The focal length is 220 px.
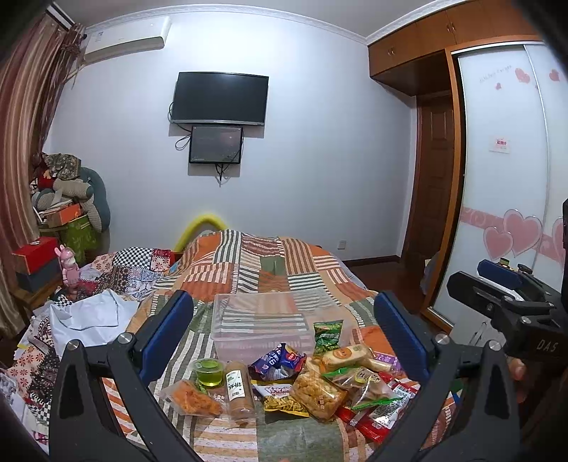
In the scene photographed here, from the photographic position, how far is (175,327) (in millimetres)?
86

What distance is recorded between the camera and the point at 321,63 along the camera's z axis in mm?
1559

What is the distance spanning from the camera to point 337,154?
73.15 inches

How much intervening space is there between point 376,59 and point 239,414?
8.408 feet

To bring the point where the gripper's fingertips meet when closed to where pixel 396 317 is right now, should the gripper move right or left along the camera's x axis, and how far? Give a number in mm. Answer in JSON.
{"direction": "right", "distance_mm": 51}

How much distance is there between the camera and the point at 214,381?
27.7 cm

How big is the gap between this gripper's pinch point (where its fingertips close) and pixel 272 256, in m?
0.786

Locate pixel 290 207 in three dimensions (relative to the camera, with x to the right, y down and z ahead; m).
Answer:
(0.052, -0.189, 1.869)

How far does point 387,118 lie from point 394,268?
1.655 meters

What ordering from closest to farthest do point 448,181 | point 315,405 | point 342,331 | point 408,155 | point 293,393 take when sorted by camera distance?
point 315,405, point 293,393, point 342,331, point 448,181, point 408,155

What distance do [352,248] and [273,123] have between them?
1452 mm

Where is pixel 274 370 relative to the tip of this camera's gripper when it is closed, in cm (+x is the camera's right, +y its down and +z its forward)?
(-1.5, 18.1, 15.3)

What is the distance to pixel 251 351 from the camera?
330 millimetres

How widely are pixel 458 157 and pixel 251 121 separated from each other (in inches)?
58.53

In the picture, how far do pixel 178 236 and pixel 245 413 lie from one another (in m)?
1.656

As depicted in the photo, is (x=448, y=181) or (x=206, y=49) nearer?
(x=206, y=49)

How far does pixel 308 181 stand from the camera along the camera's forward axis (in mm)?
1848

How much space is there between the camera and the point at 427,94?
168.2 cm

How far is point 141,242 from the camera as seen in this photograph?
153.7 centimetres

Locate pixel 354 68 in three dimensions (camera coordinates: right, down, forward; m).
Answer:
(0.692, -1.595, 1.655)

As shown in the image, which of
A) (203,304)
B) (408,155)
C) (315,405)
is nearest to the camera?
(315,405)

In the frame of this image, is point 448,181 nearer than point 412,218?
Yes

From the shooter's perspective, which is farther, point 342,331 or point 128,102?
point 128,102

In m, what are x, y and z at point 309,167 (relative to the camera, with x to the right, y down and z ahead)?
(0.214, -0.533, 1.814)

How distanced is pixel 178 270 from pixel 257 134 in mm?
1232

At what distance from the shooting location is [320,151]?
5.915 feet

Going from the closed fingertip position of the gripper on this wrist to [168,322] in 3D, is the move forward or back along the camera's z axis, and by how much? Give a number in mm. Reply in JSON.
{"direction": "back", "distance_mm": 50}
